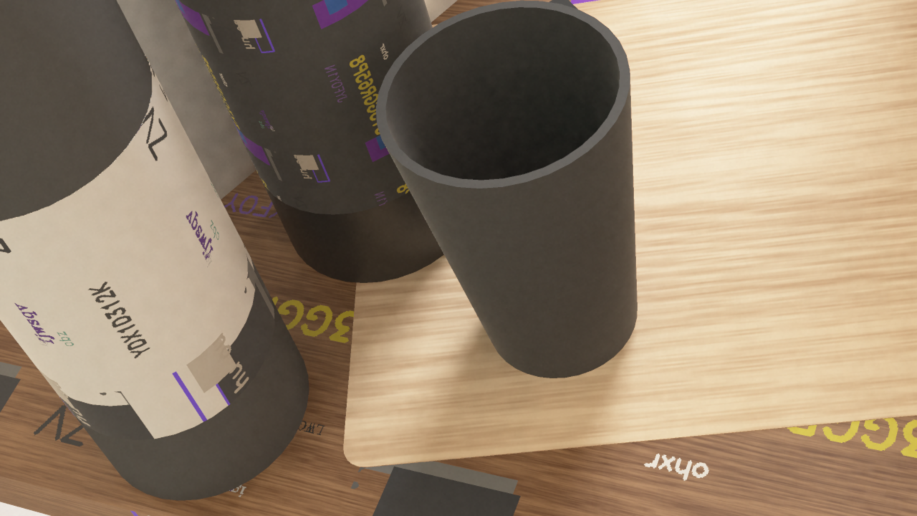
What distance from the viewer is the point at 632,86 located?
579mm

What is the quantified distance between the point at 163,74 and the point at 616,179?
19.1 centimetres

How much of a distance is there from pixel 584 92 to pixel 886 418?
0.459 ft

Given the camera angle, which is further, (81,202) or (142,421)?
(142,421)

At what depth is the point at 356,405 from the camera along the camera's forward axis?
0.512 m

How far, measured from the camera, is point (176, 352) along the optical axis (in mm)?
446

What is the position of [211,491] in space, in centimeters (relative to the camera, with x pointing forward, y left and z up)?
(50.0, 8.3, -7.9)

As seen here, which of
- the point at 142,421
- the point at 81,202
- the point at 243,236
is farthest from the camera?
the point at 243,236

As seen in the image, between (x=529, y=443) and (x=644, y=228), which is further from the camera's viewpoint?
(x=644, y=228)

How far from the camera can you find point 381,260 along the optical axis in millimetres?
535

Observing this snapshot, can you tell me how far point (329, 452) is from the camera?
50.3 cm

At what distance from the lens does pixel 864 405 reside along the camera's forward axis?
1.543 feet

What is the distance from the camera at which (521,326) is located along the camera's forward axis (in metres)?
0.474

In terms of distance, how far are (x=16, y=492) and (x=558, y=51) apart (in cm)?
25.6

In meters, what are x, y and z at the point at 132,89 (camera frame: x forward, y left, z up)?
(0.395, 0.087, 0.045)

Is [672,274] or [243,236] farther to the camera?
[243,236]

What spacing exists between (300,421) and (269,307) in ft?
0.157

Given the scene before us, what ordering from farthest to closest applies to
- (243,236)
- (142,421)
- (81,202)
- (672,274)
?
(243,236), (672,274), (142,421), (81,202)

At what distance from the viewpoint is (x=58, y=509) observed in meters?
0.537

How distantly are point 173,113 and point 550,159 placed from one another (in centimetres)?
13.3

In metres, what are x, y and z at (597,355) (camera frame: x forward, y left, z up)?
(0.495, -0.047, -0.033)

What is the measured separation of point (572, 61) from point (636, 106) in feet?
0.386

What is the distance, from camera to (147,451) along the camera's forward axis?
1.570 ft
